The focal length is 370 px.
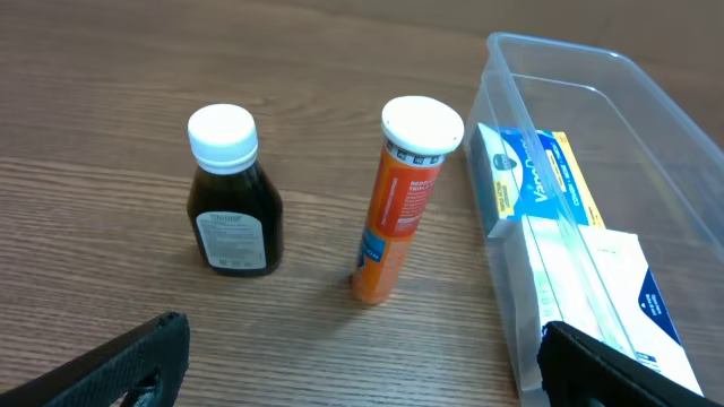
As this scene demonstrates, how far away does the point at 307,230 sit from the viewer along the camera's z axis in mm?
270

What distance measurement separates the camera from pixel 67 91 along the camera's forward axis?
0.337m

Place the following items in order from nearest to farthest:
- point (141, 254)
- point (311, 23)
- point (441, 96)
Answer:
point (141, 254)
point (441, 96)
point (311, 23)

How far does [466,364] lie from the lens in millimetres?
220

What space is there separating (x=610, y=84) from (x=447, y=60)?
21.5cm

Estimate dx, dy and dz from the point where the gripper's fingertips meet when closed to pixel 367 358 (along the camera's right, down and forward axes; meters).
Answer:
(0.003, 0.057, 0.120)

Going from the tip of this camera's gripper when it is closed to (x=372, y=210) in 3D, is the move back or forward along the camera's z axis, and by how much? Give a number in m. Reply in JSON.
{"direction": "forward", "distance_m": 0.087}

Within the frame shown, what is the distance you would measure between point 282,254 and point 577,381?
0.202 metres

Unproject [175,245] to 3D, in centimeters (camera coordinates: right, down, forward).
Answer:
(-12.6, 2.8, 24.6)

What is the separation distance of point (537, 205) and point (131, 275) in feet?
0.884

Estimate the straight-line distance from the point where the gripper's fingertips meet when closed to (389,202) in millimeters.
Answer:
82

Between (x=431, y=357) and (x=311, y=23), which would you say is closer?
(x=431, y=357)

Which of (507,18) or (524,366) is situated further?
(507,18)

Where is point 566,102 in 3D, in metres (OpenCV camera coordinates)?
(0.191, -0.097, 0.344)

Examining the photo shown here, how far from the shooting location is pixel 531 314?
218 mm

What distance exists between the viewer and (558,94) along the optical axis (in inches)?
13.33

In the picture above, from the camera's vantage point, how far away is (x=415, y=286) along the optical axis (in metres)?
0.251

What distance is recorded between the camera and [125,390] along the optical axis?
0.235ft

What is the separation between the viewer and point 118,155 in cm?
29.3

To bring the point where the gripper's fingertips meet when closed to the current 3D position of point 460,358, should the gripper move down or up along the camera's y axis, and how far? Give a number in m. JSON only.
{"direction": "down", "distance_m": 0.060}

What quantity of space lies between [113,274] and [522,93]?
1.168 ft

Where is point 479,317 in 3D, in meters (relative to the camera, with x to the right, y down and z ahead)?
(0.077, 0.075, 0.243)

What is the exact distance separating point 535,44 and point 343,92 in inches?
7.52

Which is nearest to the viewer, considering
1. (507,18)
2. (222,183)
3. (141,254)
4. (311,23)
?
(222,183)

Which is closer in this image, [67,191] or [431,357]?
[431,357]

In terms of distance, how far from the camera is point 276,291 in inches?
9.26

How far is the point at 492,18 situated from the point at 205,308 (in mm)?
555
